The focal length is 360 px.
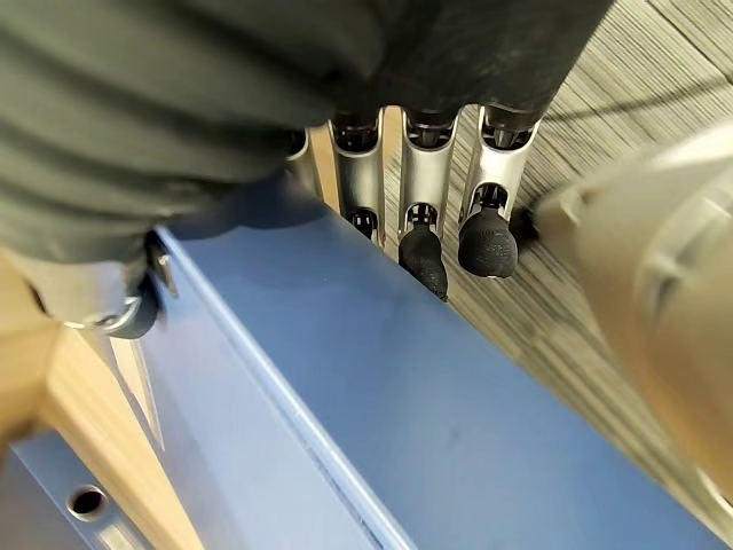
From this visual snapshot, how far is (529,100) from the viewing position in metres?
0.09

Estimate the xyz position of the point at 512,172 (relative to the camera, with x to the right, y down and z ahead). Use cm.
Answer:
(5.7, -4.1, 12.6)

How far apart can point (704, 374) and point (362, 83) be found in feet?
0.73

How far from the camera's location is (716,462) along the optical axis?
0.18 meters

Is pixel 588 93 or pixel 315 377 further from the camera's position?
pixel 588 93

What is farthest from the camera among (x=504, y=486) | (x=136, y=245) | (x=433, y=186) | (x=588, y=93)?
(x=588, y=93)

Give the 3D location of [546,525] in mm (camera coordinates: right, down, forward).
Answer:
(32, 38, 59)

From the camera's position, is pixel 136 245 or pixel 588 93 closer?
pixel 136 245

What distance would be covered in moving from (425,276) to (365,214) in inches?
1.27

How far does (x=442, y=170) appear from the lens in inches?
5.29

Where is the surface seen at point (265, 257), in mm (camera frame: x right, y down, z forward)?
(-19, -8, 84)

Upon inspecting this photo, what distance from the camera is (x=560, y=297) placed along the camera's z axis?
0.58 meters

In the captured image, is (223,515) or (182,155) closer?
(182,155)

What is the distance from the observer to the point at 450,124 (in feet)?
0.39

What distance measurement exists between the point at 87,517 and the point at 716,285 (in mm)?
495

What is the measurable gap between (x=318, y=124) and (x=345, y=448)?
59 mm

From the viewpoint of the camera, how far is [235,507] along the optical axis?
135mm

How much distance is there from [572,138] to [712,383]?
0.48 m

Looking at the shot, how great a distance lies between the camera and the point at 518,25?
2.45 inches

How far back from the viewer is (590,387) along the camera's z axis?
0.59 metres

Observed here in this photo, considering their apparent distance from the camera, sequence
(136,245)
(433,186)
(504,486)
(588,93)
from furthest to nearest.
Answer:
(588,93) > (433,186) > (136,245) > (504,486)

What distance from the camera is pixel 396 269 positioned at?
0.09m

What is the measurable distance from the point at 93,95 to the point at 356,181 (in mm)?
84
